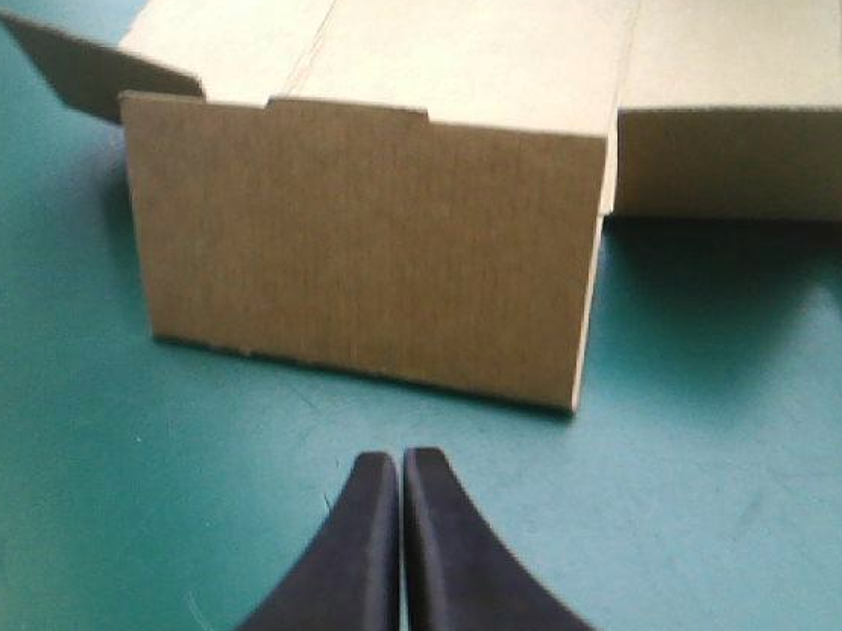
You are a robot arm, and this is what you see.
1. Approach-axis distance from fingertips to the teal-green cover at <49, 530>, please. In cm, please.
9.9
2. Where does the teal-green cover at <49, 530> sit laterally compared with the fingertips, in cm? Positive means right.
-10.8
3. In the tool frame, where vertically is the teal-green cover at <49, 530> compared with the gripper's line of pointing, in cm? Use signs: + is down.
7.8
